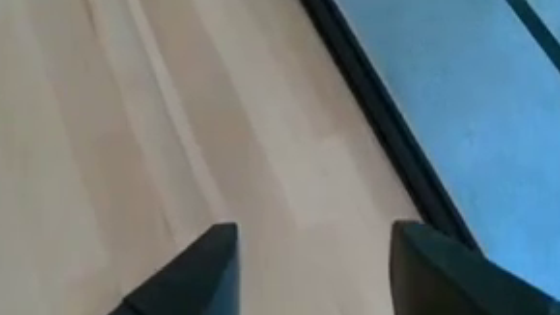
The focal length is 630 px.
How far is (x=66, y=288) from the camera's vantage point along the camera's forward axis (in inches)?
16.44

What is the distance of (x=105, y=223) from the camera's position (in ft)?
1.463

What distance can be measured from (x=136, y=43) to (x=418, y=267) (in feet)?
1.550

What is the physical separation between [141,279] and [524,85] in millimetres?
1605

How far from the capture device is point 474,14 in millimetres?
1896

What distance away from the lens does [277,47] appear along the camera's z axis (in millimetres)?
559

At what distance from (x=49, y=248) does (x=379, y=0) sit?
1561 mm

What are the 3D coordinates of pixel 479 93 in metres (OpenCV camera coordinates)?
(0.547, -0.176, 1.751)

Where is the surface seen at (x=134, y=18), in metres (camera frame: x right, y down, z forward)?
(-0.128, -0.122, 0.540)

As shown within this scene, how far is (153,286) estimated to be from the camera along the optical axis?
78mm

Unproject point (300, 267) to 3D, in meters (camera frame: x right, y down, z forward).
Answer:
(0.014, 0.081, 0.465)

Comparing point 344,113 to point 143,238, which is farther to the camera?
point 344,113

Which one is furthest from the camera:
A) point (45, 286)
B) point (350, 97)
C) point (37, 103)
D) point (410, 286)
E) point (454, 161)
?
point (454, 161)

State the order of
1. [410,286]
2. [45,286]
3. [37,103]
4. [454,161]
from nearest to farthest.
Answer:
[410,286], [45,286], [37,103], [454,161]

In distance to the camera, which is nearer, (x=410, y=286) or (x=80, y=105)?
(x=410, y=286)

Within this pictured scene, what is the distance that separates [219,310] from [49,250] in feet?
1.254

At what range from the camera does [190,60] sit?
1.740 feet

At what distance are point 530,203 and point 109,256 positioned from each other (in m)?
1.394

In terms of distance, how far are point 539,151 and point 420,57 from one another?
0.406m

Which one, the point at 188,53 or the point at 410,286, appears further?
the point at 188,53

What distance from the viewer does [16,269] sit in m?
0.416

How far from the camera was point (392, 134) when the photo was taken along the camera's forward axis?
0.531m

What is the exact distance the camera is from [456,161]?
161.9 centimetres
